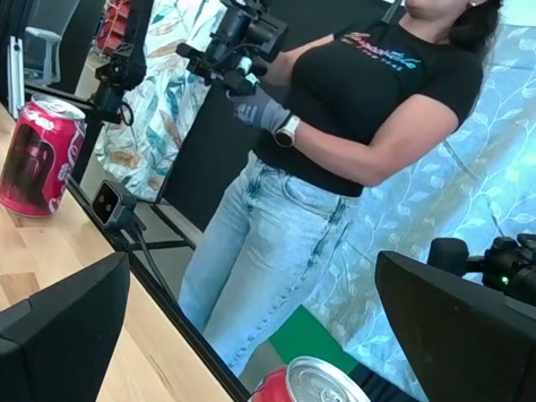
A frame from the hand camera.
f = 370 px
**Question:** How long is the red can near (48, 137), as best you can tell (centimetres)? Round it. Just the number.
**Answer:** 13

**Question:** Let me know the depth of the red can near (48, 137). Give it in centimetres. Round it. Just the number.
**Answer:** 37

